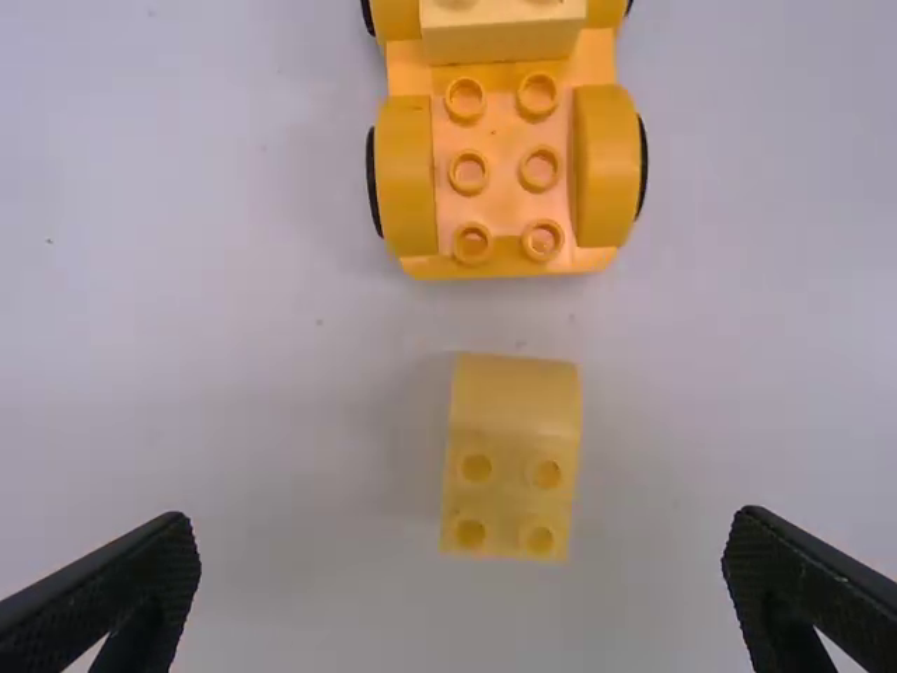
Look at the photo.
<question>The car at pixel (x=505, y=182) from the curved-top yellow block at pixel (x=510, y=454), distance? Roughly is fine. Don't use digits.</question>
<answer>Six centimetres.</answer>
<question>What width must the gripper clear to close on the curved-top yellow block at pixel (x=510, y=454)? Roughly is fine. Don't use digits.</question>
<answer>Three centimetres.</answer>
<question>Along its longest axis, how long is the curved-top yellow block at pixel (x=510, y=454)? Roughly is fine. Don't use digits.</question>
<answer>Five centimetres.</answer>
